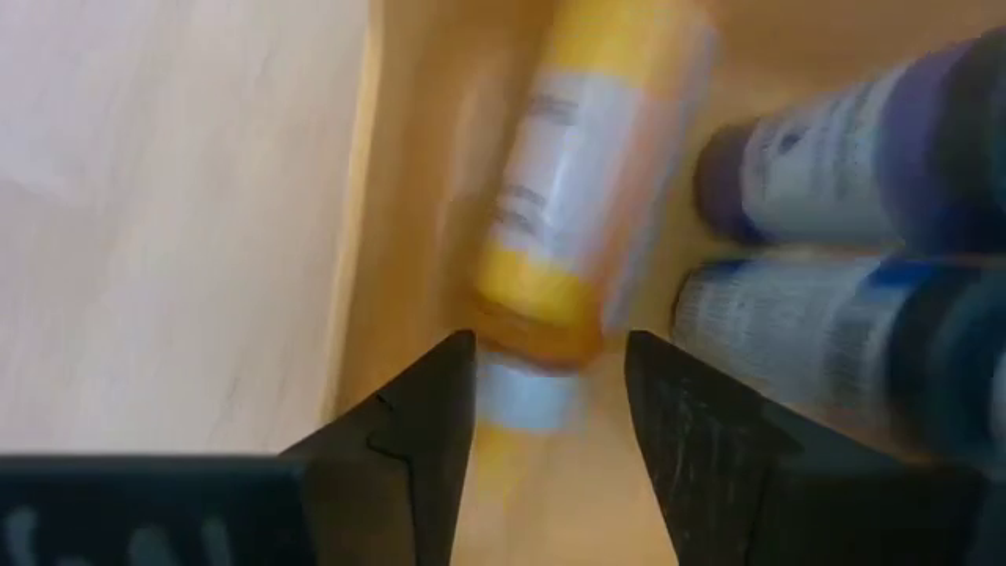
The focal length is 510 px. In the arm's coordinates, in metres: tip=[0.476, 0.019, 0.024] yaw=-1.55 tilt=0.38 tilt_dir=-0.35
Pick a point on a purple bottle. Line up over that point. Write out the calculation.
Purple bottle: at (851, 134)
Where the gripper would land: (551, 367)
Error right in the image ≈ 0.047 m
Error up in the image ≈ 0.045 m
Image right, in the arm's axes = (cos(yaw), sin(yaw)) = (cos(-1.55), sin(-1.55)) = (0.021, -1.000)
Image up, in the arm's axes = (-sin(yaw), cos(yaw)) = (1.000, 0.021)
Move = error right × image right + error up × image up = 0.047 × (0.021, -1.000) + 0.045 × (1.000, 0.021) = (0.046, -0.046) m
Target = tip + move = (0.476, 0.019) + (0.046, -0.046) = (0.522, -0.027) m
Distance to move = √(0.046² + (-0.046)²) = 0.065 m
Already lined up (within 0.02 m)? 0.065 ≥ 0.02, so no
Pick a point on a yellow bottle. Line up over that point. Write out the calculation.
Yellow bottle: at (590, 173)
Where the gripper would land: (551, 367)
Error right in the image ≈ 0.004 m
Error up in the image ≈ 0.040 m
Image right, in the arm's axes = (cos(yaw), sin(yaw)) = (cos(-1.55), sin(-1.55)) = (0.021, -1.000)
Image up, in the arm's axes = (-sin(yaw), cos(yaw)) = (1.000, 0.021)
Move = error right × image right + error up × image up = 0.004 × (0.021, -1.000) + 0.040 × (1.000, 0.021) = (0.040, -0.003) m
Target = tip + move = (0.476, 0.019) + (0.040, -0.003) = (0.516, 0.016) m
Distance to move = √(0.040² + (-0.003)²) = 0.040 m
Already lined up (within 0.02 m)? 0.040 ≥ 0.02, so no
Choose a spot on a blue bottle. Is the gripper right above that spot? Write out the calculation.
Blue bottle: at (802, 321)
Where the gripper would land: (551, 367)
Error right in the image ≈ 0.042 m
Error up in the image ≈ 0.012 m
Image right, in the arm's axes = (cos(yaw), sin(yaw)) = (cos(-1.55), sin(-1.55)) = (0.021, -1.000)
Image up, in the arm's axes = (-sin(yaw), cos(yaw)) = (1.000, 0.021)
Move = error right × image right + error up × image up = 0.042 × (0.021, -1.000) + 0.012 × (1.000, 0.021) = (0.013, -0.042) m
Target = tip + move = (0.476, 0.019) + (0.013, -0.042) = (0.489, -0.023) m
Distance to move = √(0.013² + (-0.042)²) = 0.044 m
Lined up (within 0.02 m)? 0.044 ≥ 0.02, so no
